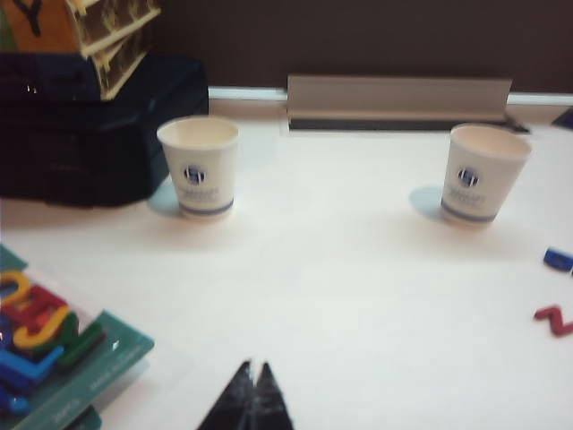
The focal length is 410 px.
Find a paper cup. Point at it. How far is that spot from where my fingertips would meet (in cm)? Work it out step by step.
Where the fingertips would meet: at (254, 379), depth ≈ 9.5 cm
Paper cup: at (488, 156), depth ≈ 35.9 cm
Forward = object depth - fingertip depth = 35.9 - 9.5 = 26.4 cm
Right of the fingertips ≈ 18.0 cm
Down from the fingertips ≈ -9.0 cm
Total distance = √(forward² + right² + down²) = √(26.4² + 18.0² + (-9.0)²) = 33.2 cm
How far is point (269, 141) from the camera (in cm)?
56.9
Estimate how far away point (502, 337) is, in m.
0.296
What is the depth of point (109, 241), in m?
0.371
